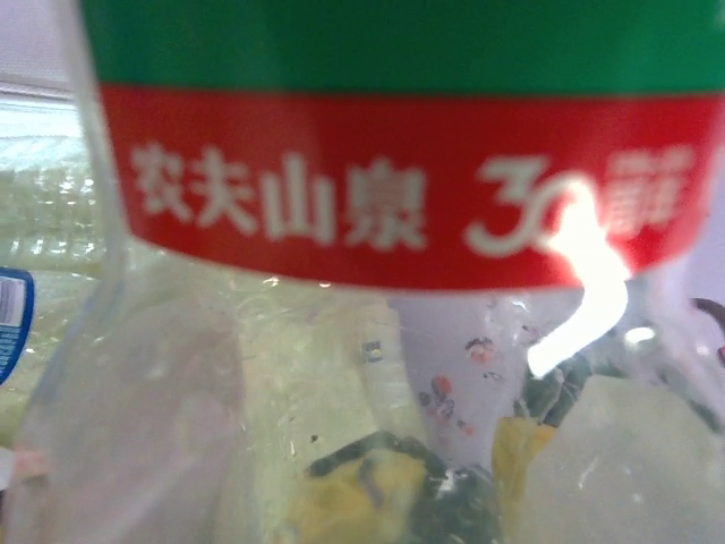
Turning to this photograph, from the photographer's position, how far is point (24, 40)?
20.0 cm

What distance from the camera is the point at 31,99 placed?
0.197 metres

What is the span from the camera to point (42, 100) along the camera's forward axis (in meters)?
0.202

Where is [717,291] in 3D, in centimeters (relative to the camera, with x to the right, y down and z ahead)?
(41.1, 2.3, 51.0)

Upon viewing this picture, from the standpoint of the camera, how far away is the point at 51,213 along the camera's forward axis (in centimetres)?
27.5

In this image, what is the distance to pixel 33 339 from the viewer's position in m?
0.202

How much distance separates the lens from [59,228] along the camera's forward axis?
278 mm

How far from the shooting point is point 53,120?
22.0 centimetres

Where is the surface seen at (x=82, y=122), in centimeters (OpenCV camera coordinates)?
(-14.9, -7.9, 23.3)

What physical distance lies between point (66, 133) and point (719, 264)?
651mm

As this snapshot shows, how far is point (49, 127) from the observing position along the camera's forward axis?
0.735ft

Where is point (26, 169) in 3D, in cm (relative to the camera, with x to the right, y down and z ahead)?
(-19.8, -6.0, 25.9)

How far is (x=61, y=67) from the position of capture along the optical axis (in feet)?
0.692
